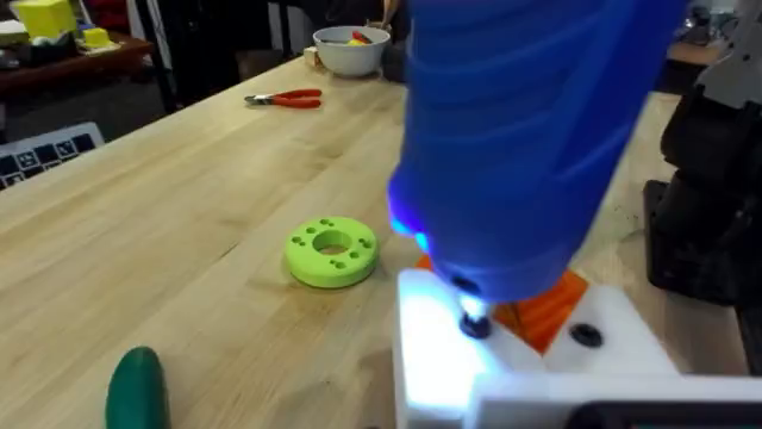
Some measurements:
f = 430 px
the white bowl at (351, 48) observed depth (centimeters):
80
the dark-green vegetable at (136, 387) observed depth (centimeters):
28
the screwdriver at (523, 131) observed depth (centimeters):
9
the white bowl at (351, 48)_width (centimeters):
12
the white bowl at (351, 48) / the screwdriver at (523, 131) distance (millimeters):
774
